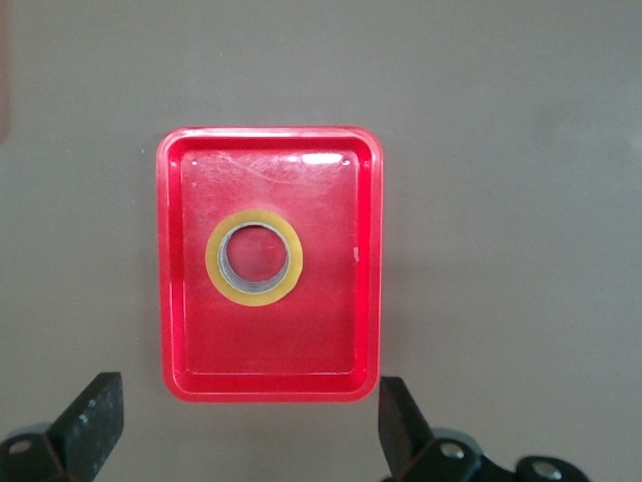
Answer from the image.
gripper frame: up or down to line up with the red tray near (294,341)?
down
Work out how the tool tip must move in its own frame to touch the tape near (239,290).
left: 3.7 cm, down: 5.2 cm, forward: 33.5 cm
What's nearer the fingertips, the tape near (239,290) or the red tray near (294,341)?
the tape
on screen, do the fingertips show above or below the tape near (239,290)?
below
